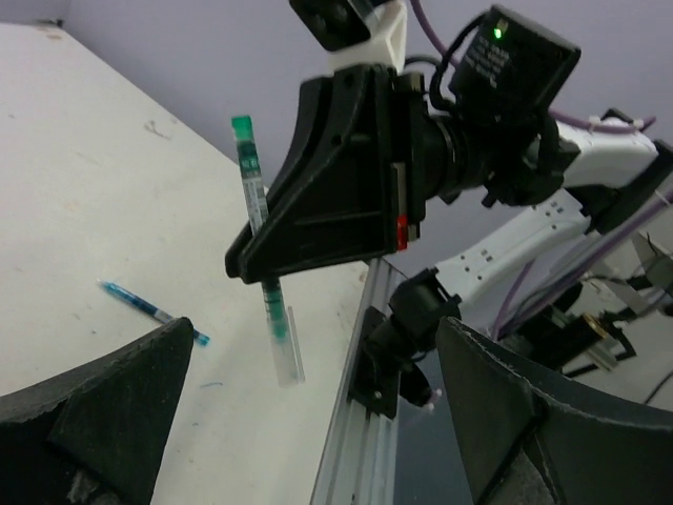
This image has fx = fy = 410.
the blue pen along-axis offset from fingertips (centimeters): 16.1
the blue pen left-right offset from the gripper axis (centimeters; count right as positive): -21.2
